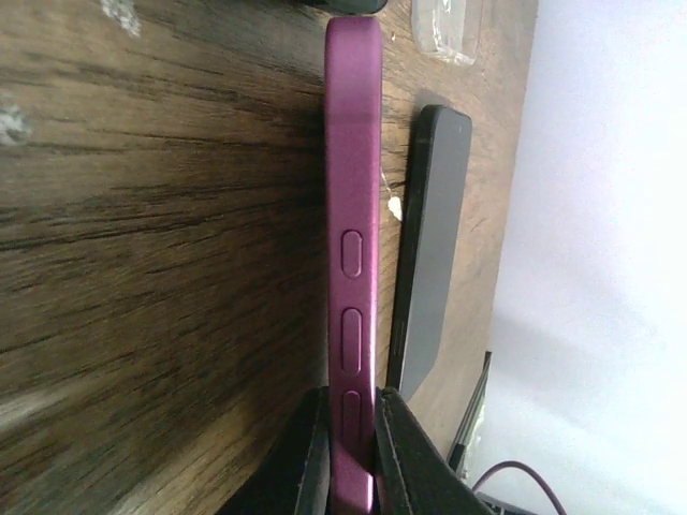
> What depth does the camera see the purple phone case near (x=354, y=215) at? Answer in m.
~0.073 m
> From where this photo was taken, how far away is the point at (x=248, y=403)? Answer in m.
~0.106 m
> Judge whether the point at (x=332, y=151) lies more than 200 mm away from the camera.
No
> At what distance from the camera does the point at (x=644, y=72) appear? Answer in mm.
~492 mm
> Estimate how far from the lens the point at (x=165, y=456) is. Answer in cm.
~8.3 cm
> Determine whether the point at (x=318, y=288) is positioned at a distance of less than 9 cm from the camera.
No
